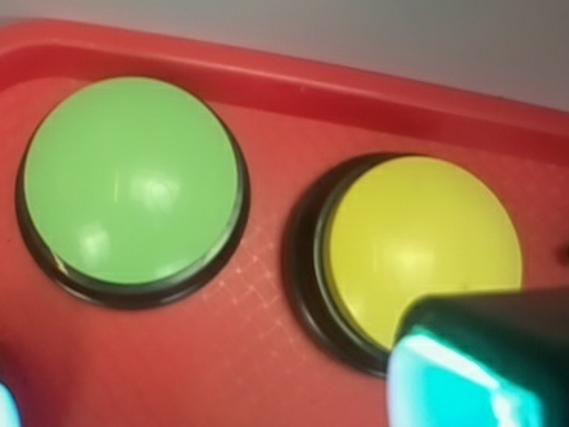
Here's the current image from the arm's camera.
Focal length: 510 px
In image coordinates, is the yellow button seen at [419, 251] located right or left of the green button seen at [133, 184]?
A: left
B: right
B: right
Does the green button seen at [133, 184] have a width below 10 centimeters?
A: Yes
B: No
A: Yes
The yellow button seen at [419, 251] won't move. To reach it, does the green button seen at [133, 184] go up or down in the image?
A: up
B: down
B: down
